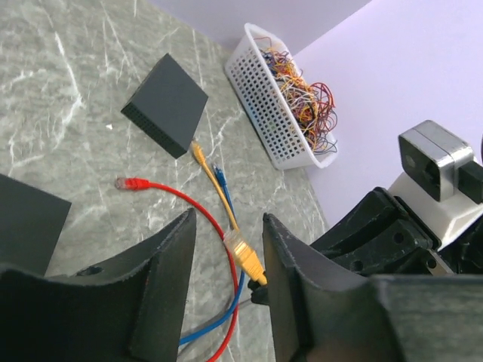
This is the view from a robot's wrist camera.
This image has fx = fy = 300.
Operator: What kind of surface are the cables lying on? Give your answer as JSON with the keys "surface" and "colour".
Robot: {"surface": "flat tabletop", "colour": "grey"}
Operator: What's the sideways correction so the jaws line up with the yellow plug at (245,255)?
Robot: 0.4 inches right
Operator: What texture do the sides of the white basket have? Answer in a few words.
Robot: A grid of small holes
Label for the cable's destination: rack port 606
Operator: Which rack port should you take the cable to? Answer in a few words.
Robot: Rack port 606
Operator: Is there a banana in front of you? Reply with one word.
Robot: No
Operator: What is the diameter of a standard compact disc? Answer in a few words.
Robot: 12 centimetres
